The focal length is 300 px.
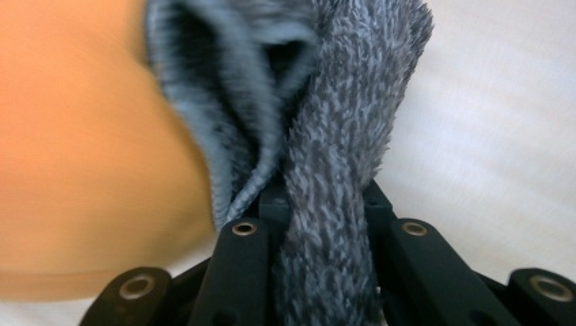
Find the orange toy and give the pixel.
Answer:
(83, 151)

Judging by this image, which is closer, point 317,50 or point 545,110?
point 317,50

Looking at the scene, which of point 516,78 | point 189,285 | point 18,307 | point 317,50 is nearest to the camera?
point 189,285

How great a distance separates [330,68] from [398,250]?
0.166 ft

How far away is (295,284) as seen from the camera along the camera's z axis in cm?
6.7

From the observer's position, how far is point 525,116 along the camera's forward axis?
0.142 m

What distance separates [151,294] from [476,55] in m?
0.175

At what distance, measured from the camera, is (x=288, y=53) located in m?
0.087

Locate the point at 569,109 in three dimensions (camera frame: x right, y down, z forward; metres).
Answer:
(0.136, -0.026, 0.141)

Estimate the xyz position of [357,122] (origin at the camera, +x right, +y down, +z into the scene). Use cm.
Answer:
(1.9, -1.1, 7.9)

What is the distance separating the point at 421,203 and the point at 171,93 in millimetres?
115

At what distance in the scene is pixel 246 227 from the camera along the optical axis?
2.94 inches

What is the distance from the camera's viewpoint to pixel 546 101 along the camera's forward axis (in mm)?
143

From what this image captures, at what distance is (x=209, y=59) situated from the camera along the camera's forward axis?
8.6cm

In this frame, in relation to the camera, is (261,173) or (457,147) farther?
(457,147)

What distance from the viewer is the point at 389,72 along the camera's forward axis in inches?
3.23

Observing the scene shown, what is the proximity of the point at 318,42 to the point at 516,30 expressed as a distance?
0.432 feet

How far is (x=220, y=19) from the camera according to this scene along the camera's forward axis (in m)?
0.081
